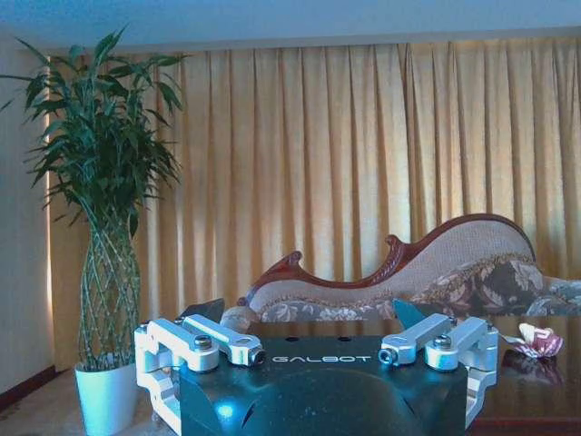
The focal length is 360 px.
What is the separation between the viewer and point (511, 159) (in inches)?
102.38

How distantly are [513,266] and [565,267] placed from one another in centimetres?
116.7

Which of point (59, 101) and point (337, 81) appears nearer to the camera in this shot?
point (59, 101)

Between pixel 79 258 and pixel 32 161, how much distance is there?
74.3 centimetres

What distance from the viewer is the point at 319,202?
8.502 ft

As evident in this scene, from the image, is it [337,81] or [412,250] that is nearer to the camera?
[412,250]

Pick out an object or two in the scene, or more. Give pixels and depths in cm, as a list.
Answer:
- curtains (363, 154): 259.0 cm

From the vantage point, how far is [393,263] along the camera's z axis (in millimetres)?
2065

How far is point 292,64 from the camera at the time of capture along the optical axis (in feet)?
8.580

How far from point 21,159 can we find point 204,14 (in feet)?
5.092

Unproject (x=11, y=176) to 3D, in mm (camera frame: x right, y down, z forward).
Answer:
(-1805, -294, 2275)

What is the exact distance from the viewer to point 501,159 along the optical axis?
102.38 inches

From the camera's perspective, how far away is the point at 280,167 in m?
2.604

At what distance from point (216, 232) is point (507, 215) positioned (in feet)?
6.880

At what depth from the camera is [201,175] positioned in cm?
261.7

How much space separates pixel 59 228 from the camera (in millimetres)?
2602

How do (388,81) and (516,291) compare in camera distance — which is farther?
(388,81)

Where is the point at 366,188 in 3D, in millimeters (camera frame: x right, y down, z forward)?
(534, -246, 2583)
